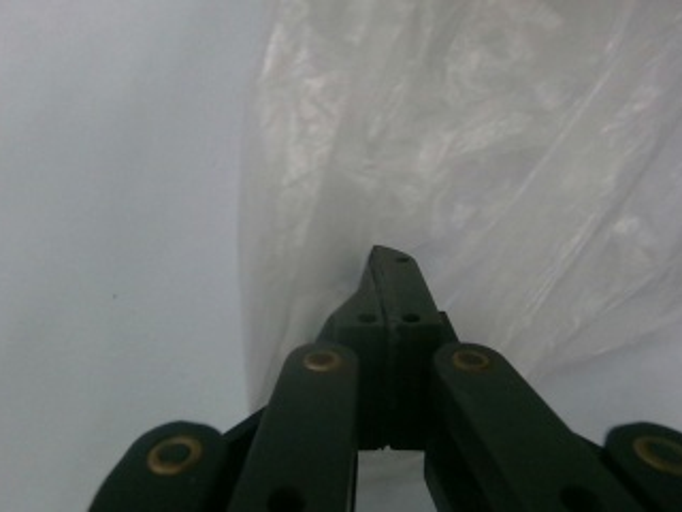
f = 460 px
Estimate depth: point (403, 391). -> 8.1 cm
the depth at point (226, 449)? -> 5.9 cm
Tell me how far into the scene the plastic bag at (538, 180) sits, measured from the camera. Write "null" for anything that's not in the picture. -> 12.5 cm
